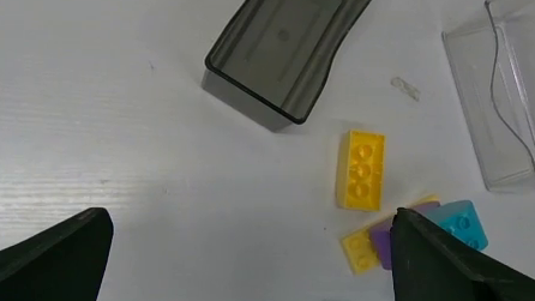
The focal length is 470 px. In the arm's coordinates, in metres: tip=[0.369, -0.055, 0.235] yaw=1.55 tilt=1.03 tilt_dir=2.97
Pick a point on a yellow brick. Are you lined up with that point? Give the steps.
Yellow brick: pixel (362, 149)
Spot straight below the gripper: (179, 226)
Error right in the picture ~ 0.144 m
Error up in the picture ~ 0.063 m
Picture right, in the arm's axes = (cos(yaw), sin(yaw)) = (cos(1.55), sin(1.55)) = (0.021, 1.000)
Picture up, in the arm's axes = (-sin(yaw), cos(yaw)) = (-1.000, 0.021)
Move = error right * picture right + error up * picture up = 0.144 * (0.021, 1.000) + 0.063 * (-1.000, 0.021) = (-0.060, 0.145) m
Target = tip + move = (0.369, -0.055) + (-0.060, 0.145) = (0.309, 0.090) m
Length of the move = sqrt((-0.060)**2 + 0.145**2) = 0.157 m
Lined up (within 0.02 m)? 0.157 >= 0.02, so no
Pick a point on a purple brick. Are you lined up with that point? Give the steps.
Purple brick: pixel (380, 230)
Spot straight below the gripper: (179, 226)
Error right in the picture ~ 0.160 m
Error up in the picture ~ -0.003 m
Picture right, in the arm's axes = (cos(yaw), sin(yaw)) = (cos(1.55), sin(1.55)) = (0.021, 1.000)
Picture up, in the arm's axes = (-sin(yaw), cos(yaw)) = (-1.000, 0.021)
Move = error right * picture right + error up * picture up = 0.160 * (0.021, 1.000) + (-0.003) * (-1.000, 0.021) = (0.006, 0.160) m
Target = tip + move = (0.369, -0.055) + (0.006, 0.160) = (0.375, 0.105) m
Length of the move = sqrt(0.006**2 + 0.160**2) = 0.160 m
Lined up (within 0.02 m)? 0.160 >= 0.02, so no
